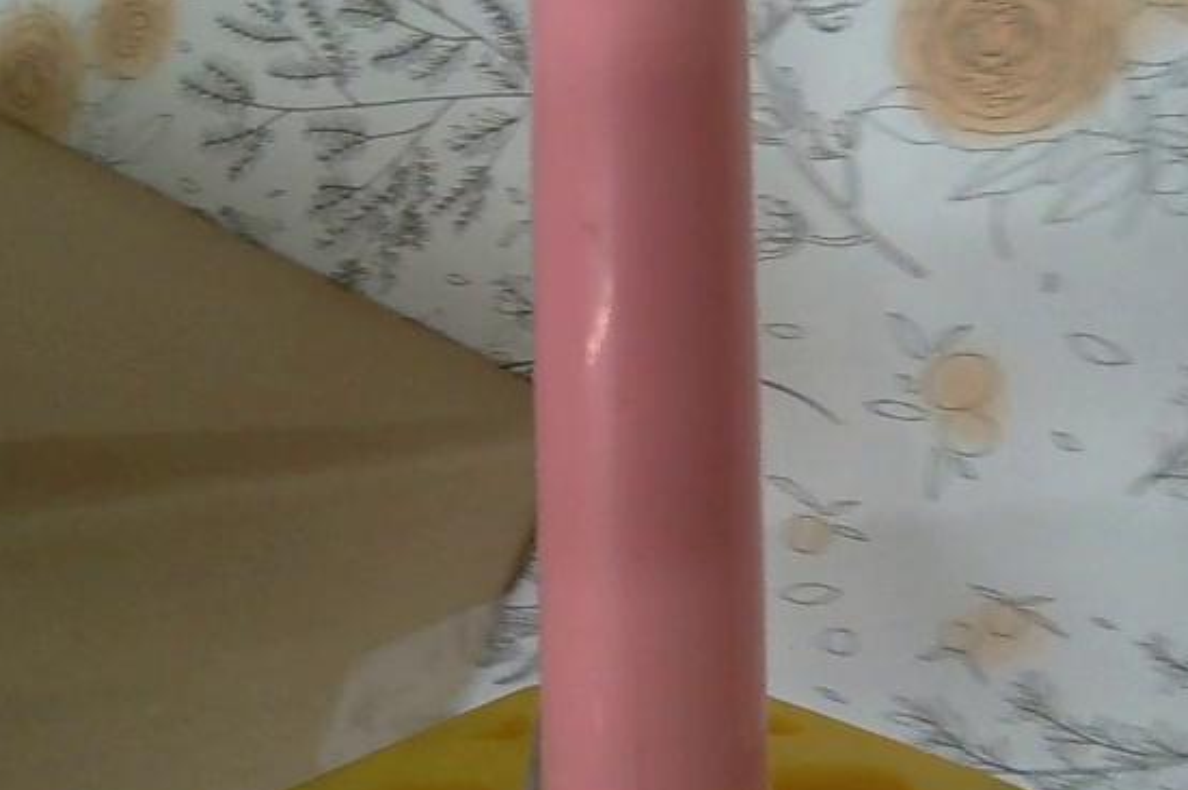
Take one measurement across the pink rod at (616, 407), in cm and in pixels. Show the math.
Real size ≈ 1.3 cm
Edges: (538, 409), (757, 406)
Apparent size = √((757 - 538)² + (409 - 406)²) = 219 px
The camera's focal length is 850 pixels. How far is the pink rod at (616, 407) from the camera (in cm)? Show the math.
Distance from the camera = focal length × real size / apparent size = 850 × 1.3 / 219 = 5.0 cm
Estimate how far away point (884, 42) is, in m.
0.164
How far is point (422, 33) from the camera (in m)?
0.199
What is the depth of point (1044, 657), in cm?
15.9
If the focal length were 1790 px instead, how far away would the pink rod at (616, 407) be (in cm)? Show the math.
Distance from the camera = focal length × real size / apparent size = 1790 × 1.3 / 219 = 10.6 cm
